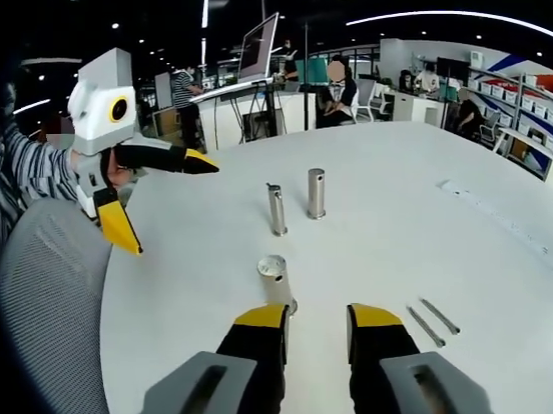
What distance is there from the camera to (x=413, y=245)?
21.1 centimetres

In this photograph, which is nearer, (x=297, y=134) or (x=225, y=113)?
(x=297, y=134)

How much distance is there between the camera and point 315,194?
0.830ft

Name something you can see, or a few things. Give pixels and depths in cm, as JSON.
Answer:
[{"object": "loose cotter pins", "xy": [427, 327], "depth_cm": 12.8}]

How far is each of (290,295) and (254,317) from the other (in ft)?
0.22

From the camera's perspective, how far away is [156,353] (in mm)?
138

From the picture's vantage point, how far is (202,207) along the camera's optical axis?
0.33 metres

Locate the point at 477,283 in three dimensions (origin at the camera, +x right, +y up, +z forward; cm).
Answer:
(21.9, -8.6, 14.2)

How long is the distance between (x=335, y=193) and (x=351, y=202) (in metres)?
0.03

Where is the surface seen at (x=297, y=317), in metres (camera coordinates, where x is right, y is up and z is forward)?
(0.015, -0.096, 0.166)

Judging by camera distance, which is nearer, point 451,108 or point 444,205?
point 444,205

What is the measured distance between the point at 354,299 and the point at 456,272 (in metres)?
0.13

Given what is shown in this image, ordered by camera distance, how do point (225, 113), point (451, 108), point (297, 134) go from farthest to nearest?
point (451, 108), point (225, 113), point (297, 134)

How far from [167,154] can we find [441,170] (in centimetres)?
51.8

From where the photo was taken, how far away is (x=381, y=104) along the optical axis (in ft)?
9.68

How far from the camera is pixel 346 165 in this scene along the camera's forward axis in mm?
404

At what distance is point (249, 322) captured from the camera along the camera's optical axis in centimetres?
8.7

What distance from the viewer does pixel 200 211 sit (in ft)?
1.05
